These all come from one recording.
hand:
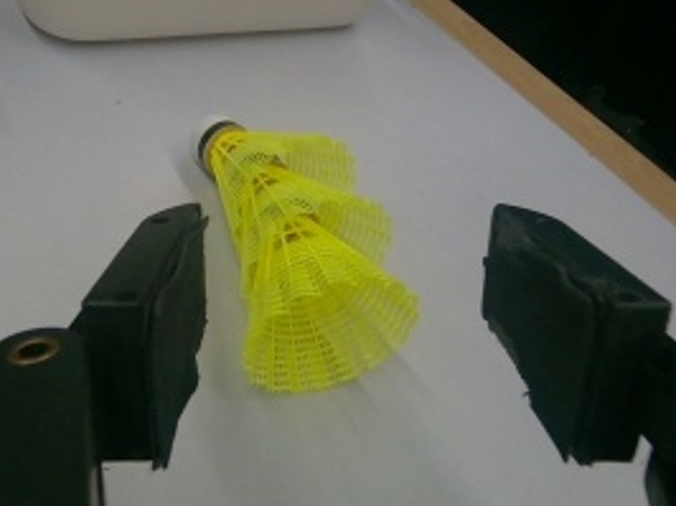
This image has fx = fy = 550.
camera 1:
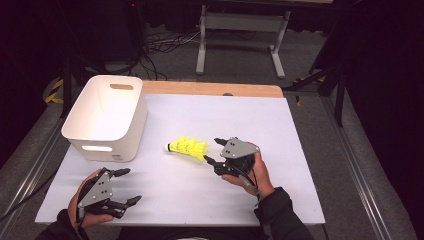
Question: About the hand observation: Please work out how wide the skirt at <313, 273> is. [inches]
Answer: 2.5 inches

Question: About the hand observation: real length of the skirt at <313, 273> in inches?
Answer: 4.1 inches

